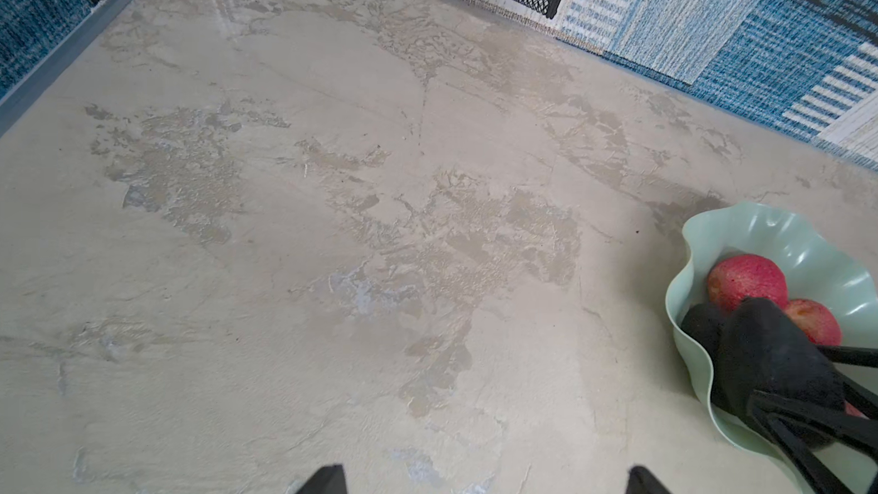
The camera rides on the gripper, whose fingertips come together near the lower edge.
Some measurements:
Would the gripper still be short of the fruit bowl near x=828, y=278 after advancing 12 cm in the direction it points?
Yes.
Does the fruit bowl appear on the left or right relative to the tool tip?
Right.
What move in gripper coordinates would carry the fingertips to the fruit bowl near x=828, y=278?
Right 32.4 cm; down 7.0 cm; forward 24.4 cm.
